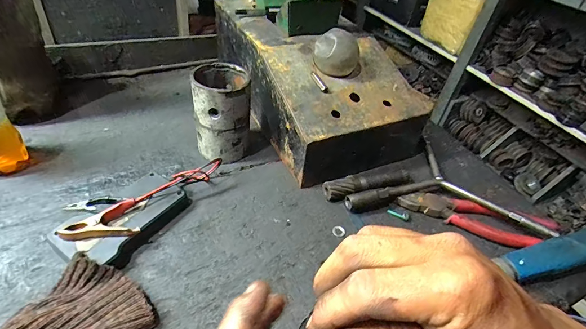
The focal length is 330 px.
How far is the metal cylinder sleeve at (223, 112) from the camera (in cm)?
40.9
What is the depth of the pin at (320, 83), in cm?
39.8
